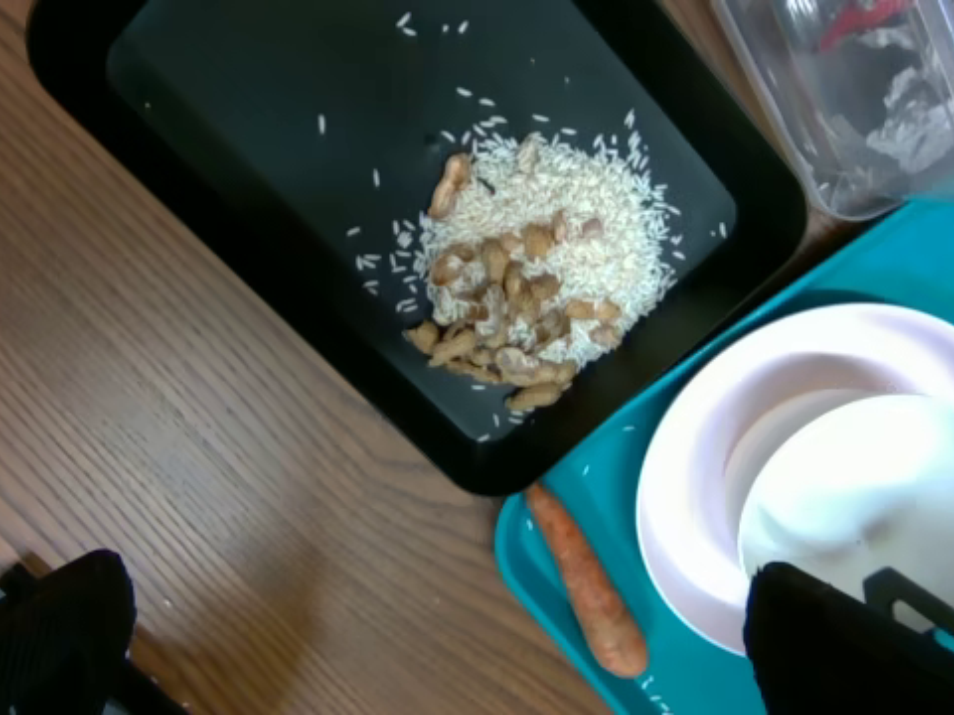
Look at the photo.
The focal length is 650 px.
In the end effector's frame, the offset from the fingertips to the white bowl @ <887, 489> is 8.9in right, 5.1in down and 7.5in forward.
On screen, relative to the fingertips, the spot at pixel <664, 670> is lower.
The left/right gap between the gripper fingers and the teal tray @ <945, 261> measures 9.2in right.
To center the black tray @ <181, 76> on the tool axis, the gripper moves 4.3in left and 2.4in up.
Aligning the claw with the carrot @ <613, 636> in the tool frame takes 3.3in right and 7.4in down.
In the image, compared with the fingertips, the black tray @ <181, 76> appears higher.
